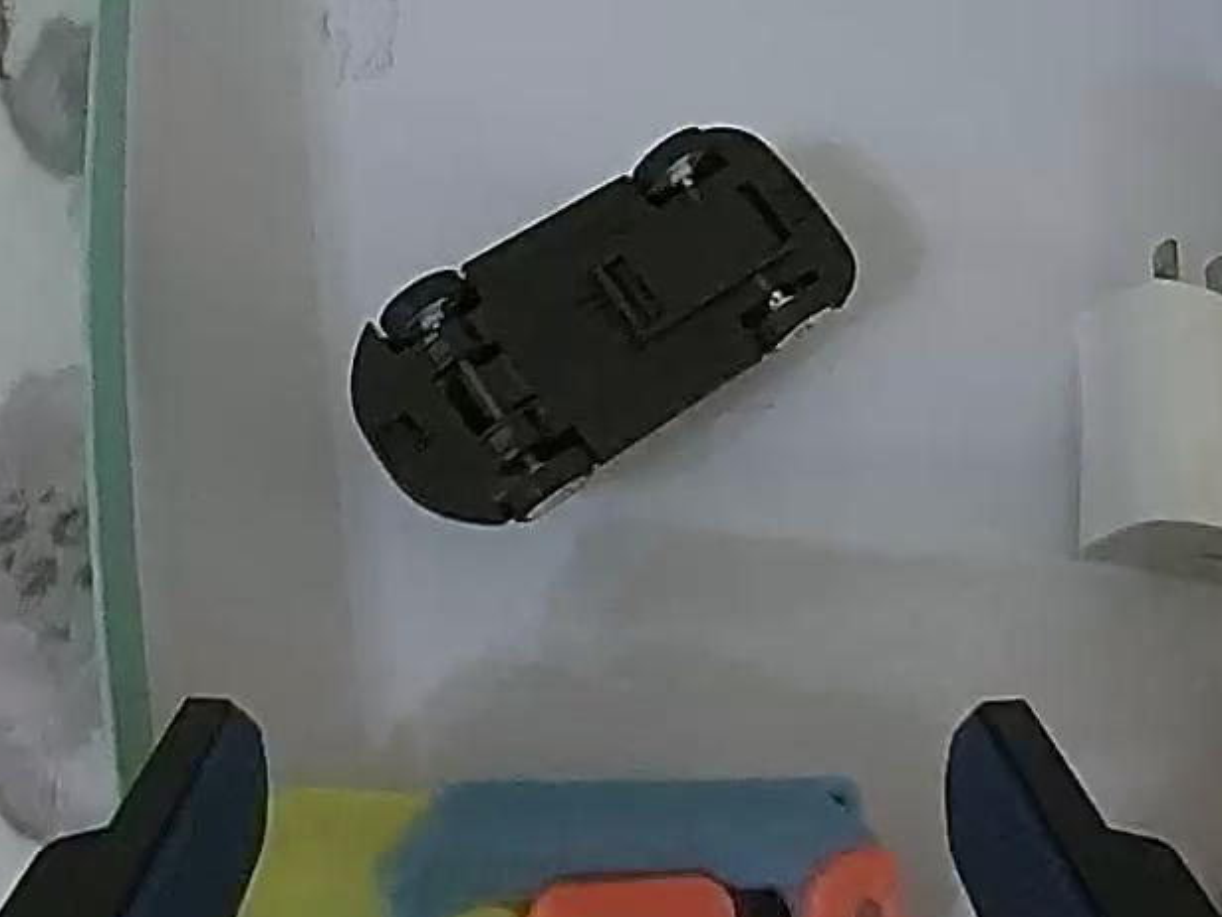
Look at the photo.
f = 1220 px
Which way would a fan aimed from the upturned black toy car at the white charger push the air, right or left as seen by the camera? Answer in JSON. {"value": "right"}
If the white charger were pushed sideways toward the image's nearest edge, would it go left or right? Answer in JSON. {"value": "right"}
